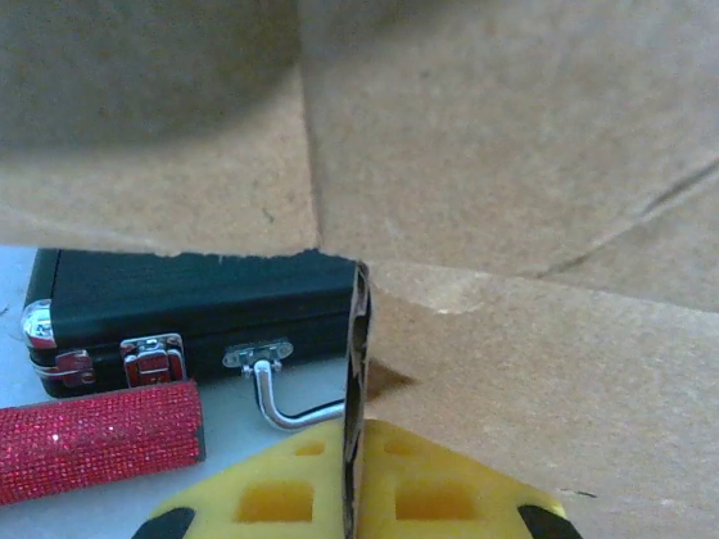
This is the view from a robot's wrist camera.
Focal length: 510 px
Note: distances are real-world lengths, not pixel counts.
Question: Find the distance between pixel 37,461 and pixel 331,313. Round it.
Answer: 14 cm

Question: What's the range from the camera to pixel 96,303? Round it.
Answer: 22 cm

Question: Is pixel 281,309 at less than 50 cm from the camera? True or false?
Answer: true

